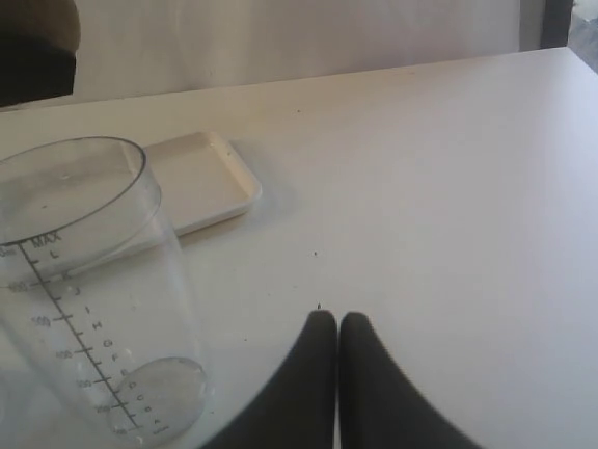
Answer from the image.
1. Would moving right or moving left take the gripper away from the white tray at pixel 209,186?
right
2. Can you confirm whether the gripper is to the right of the measuring cup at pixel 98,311? Answer yes or no.
Yes
3. Along the camera's depth axis, is the white tray at pixel 209,186 farther or closer than the measuring cup?
farther
4. Ignoring horizontal offset, is the white tray at pixel 209,186 down or up from the measuring cup in the frame?
up
